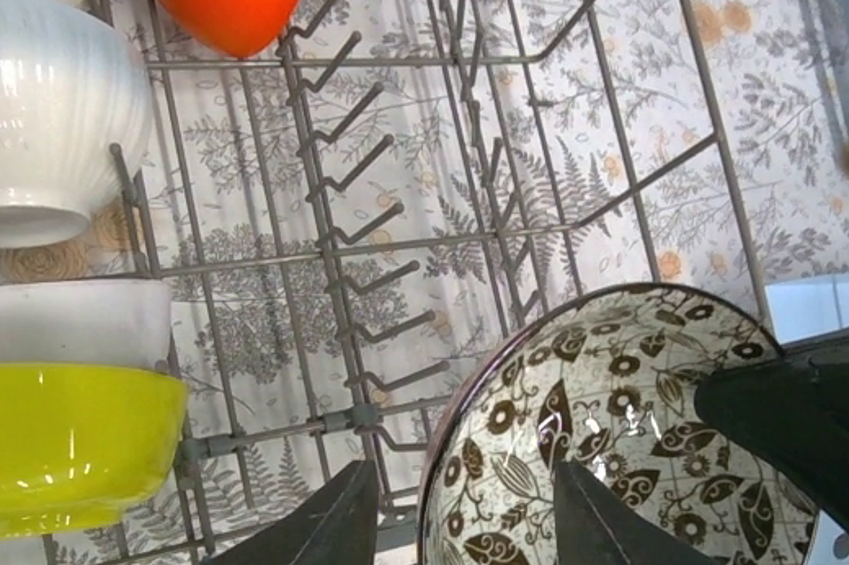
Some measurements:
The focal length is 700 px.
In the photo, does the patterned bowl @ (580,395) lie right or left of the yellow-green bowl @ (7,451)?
right
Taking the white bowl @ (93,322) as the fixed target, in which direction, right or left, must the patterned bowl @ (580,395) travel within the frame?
left
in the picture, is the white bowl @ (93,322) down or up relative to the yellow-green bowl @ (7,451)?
up
